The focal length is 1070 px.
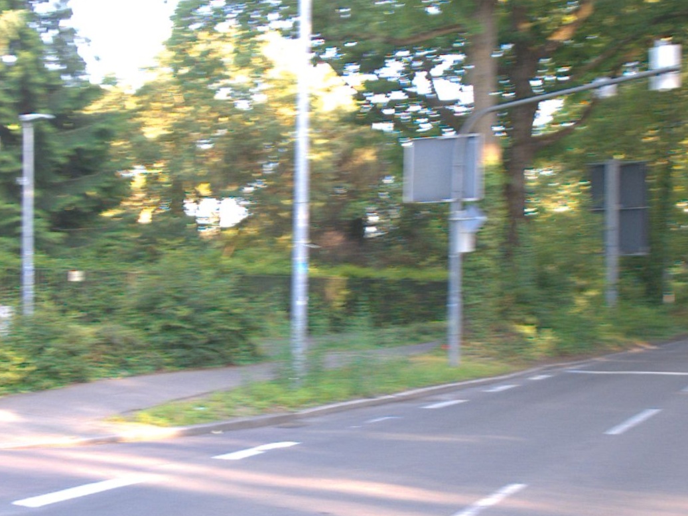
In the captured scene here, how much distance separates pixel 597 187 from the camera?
125 feet

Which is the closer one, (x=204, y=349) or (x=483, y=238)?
(x=204, y=349)

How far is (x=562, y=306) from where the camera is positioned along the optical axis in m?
29.2

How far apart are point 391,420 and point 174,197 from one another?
119 feet

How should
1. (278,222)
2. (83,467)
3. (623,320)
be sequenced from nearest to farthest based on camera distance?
(83,467) < (623,320) < (278,222)

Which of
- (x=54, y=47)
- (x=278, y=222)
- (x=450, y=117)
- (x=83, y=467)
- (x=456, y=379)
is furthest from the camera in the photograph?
(x=278, y=222)

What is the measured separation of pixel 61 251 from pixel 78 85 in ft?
12.7

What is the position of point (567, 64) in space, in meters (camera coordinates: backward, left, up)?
(-32.71, -6.60, 5.47)

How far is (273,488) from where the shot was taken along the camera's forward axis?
8.97m

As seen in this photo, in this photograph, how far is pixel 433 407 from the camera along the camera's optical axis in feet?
53.3

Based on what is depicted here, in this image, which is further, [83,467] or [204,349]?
[204,349]

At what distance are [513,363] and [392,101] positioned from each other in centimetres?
993

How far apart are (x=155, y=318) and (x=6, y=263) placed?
3.92 m

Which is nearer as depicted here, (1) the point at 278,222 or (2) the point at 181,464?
(2) the point at 181,464

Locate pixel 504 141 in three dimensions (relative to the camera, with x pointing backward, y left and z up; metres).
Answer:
(-29.66, -4.33, 3.00)

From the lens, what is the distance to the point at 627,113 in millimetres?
42174

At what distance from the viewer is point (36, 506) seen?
7.97 m

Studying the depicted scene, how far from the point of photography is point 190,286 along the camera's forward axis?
63.3ft

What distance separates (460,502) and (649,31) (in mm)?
20658

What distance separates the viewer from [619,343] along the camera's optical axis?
104 feet

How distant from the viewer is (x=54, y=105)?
25361 mm

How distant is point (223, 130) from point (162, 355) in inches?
993

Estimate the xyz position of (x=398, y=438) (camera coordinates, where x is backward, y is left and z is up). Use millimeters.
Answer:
(-12427, -624, -1987)
